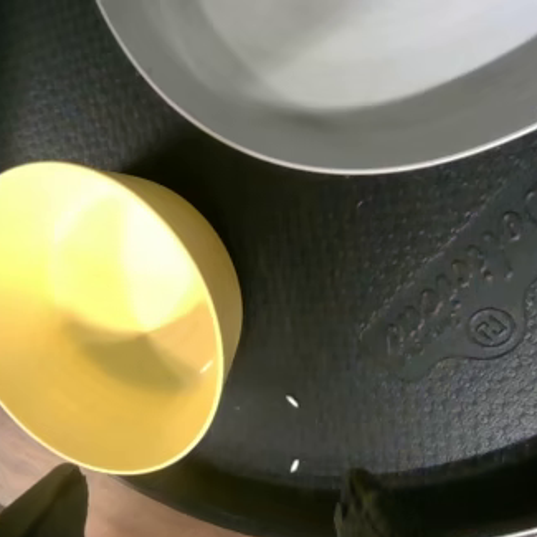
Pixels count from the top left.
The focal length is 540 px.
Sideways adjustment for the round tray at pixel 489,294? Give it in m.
0.091 m to the right.
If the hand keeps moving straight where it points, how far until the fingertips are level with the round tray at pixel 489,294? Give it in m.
Approx. 0.087 m.
